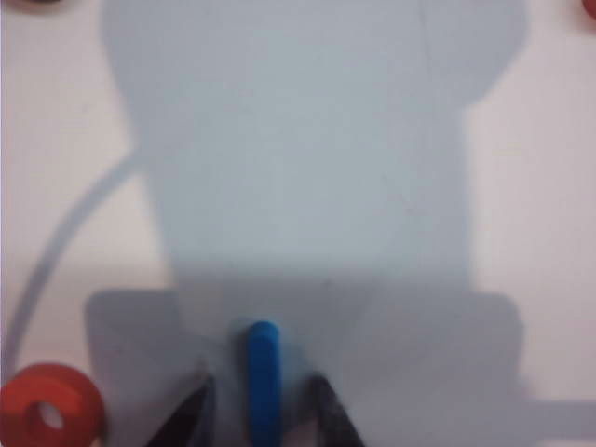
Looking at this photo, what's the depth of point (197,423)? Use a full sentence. In this image, the depth of point (197,423) is roughly 8.0 centimeters.
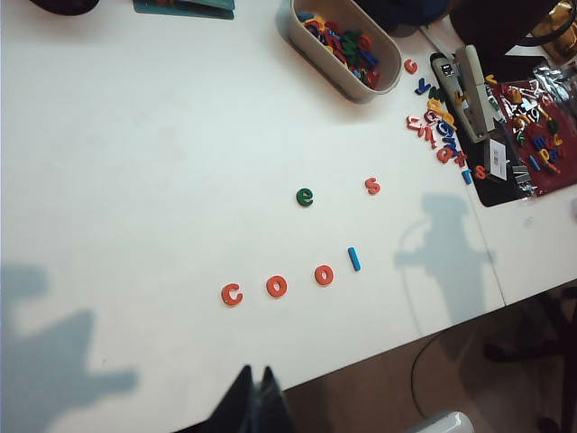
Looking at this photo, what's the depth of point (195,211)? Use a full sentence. In this image, the depth of point (195,211) is roughly 46.6 centimeters.
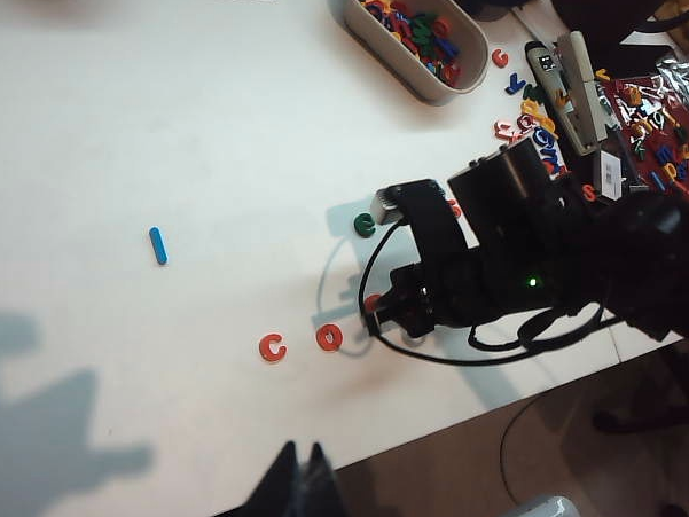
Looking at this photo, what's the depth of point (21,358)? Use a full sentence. In this image, the depth of point (21,358) is roughly 38.3 centimeters.
